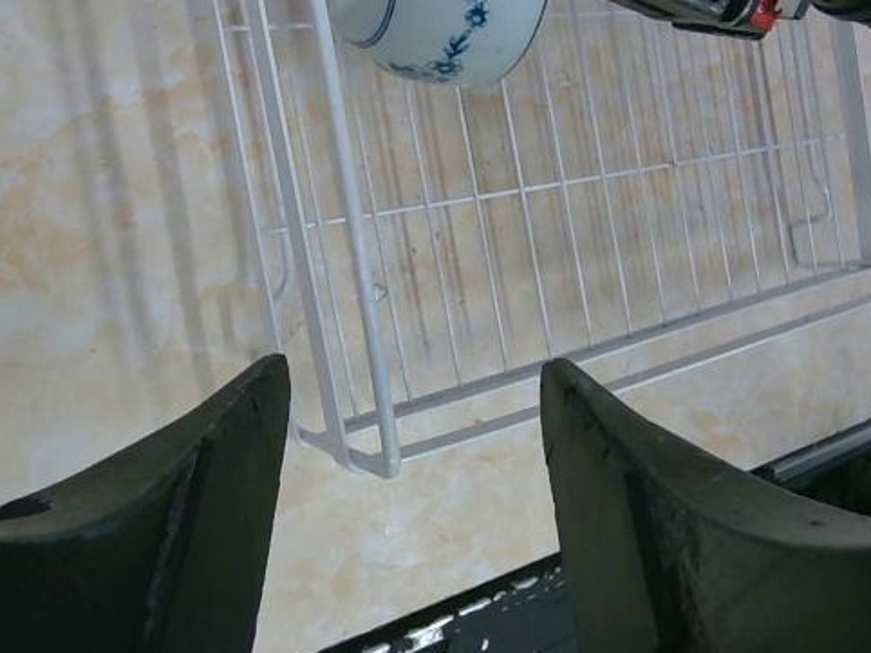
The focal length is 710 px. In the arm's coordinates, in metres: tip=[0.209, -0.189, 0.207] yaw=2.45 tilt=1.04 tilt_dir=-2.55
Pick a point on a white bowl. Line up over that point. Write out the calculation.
White bowl: pixel (445, 0)
Spot straight below the gripper: (239, 367)
Error right in the image ≈ 0.027 m
Error up in the image ≈ 0.108 m
Image right, in the arm's axes = (cos(yaw), sin(yaw)) = (cos(2.45), sin(2.45)) = (-0.770, 0.638)
Image up, in the arm's axes = (-sin(yaw), cos(yaw)) = (-0.638, -0.770)
Move = error right × image right + error up × image up = 0.027 × (-0.770, 0.638) + 0.108 × (-0.638, -0.770) = (-0.090, -0.066) m
Target = tip + move = (0.209, -0.189) + (-0.090, -0.066) = (0.119, -0.255) m
Length of the move = √((-0.090)² + (-0.066)²) = 0.112 m
Lined up already (within 0.02 m)? 0.112 ≥ 0.02, so no
